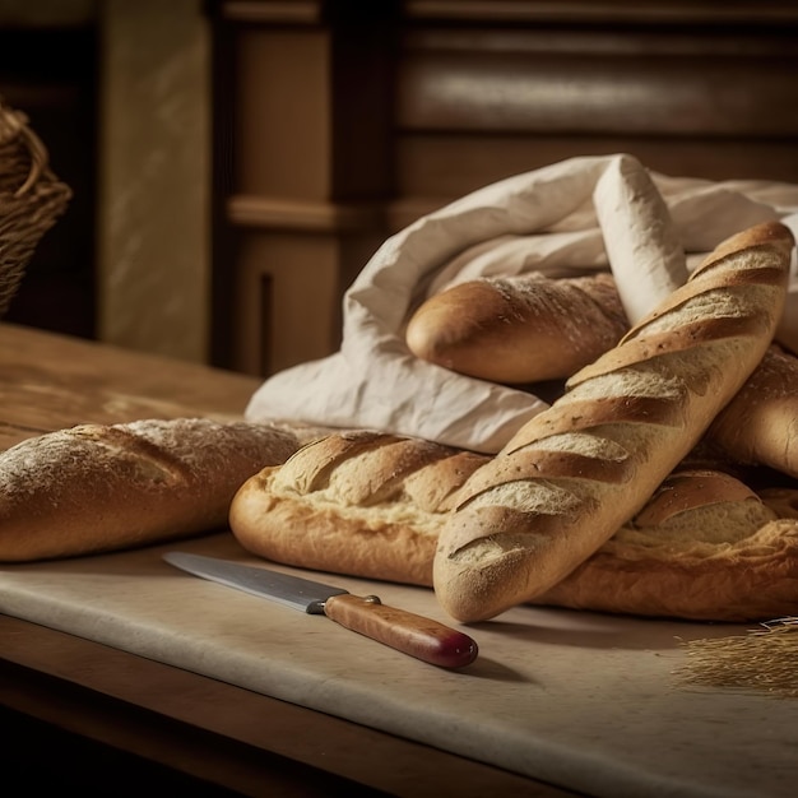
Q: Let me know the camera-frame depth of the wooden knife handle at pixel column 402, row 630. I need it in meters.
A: 1.465 m
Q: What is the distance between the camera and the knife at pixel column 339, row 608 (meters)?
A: 1.527 m
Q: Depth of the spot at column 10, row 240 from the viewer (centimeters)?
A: 185.8 cm
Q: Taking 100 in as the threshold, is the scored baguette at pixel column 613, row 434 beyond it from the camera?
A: No
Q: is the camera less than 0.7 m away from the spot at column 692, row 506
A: No
